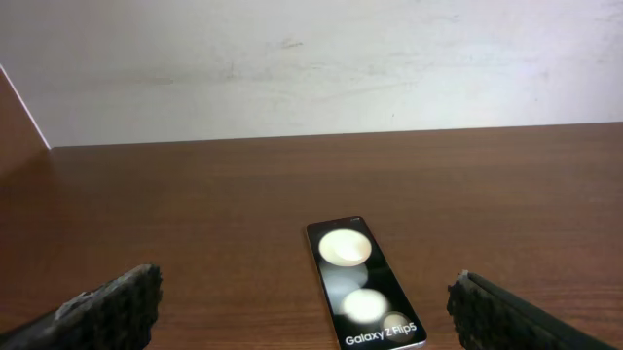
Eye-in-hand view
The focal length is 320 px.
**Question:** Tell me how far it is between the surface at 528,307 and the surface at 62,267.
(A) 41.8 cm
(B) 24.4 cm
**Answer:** (A)

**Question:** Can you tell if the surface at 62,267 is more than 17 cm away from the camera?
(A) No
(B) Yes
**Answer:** (B)

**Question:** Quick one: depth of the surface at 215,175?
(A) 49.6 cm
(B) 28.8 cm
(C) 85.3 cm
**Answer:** (A)

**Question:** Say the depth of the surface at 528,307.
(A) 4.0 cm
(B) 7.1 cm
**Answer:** (B)

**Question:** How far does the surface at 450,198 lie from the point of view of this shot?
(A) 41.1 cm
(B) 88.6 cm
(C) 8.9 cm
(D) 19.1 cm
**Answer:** (A)

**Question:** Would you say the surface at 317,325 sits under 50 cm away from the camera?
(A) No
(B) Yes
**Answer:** (B)

